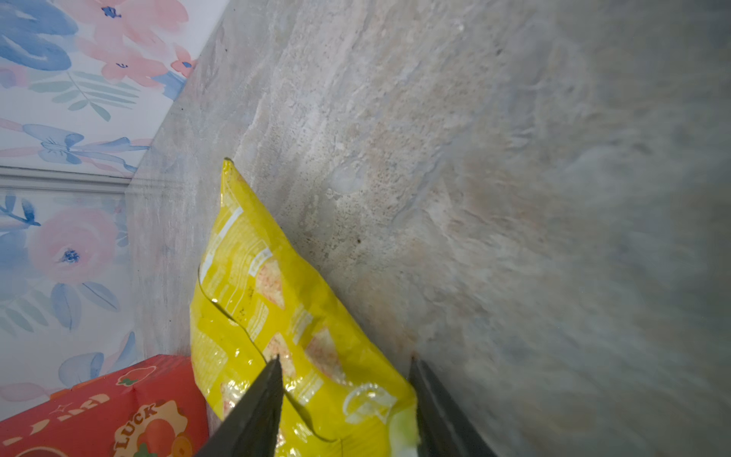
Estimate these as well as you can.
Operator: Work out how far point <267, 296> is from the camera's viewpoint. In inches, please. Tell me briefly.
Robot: In camera coordinates, point <267, 296> has a depth of 4in.
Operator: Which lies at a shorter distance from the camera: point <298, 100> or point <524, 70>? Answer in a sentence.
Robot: Of point <298, 100> and point <524, 70>, nearest the camera position is point <524, 70>.
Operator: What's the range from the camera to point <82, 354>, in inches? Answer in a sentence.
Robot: As far as I can tell, point <82, 354> is 20in from the camera.
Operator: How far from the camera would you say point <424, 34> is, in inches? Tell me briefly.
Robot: The camera depth at point <424, 34> is 4in.
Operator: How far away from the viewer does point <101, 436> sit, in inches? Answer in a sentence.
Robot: From where the picture was taken, point <101, 436> is about 7in away.
